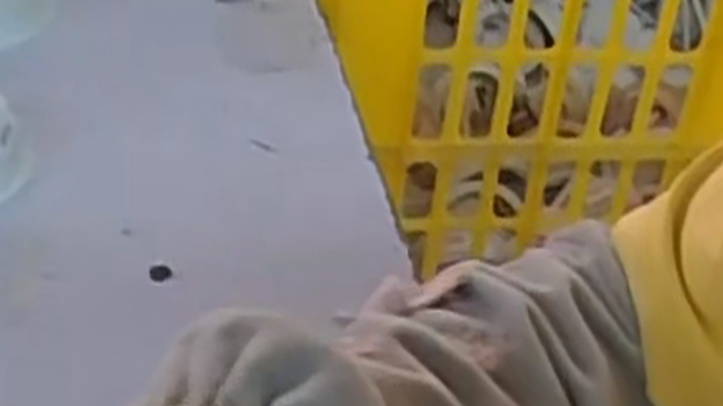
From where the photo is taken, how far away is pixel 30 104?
20.11 inches

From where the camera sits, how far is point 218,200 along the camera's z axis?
0.513 metres

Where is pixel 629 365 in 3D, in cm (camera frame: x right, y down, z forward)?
(7.4, 4.5, 34.3)

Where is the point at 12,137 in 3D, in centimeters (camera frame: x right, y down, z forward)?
(-13.6, -2.5, 49.6)

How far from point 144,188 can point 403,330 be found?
0.209m

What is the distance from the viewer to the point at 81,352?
17.17 inches

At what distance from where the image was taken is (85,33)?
1.890ft

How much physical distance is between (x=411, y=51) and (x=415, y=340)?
395mm

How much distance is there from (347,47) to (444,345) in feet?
1.285

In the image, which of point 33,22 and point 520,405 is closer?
point 520,405

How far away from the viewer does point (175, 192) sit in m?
0.509

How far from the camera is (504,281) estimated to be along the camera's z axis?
0.351 metres

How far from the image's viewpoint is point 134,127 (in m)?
0.519

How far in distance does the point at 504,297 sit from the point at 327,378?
10.2 centimetres

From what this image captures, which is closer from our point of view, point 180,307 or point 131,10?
point 180,307

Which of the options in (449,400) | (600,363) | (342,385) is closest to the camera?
(342,385)

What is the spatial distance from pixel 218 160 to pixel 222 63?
2.54 inches

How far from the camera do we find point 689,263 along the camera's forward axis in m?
0.333

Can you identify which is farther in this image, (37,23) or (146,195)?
(37,23)

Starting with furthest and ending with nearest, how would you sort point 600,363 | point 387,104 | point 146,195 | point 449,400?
point 387,104 > point 146,195 > point 600,363 > point 449,400

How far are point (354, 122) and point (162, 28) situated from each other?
0.374 ft

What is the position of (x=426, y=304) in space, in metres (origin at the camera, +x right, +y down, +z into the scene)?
(0.018, 0.028, 0.346)

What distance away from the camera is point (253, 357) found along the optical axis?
0.261m
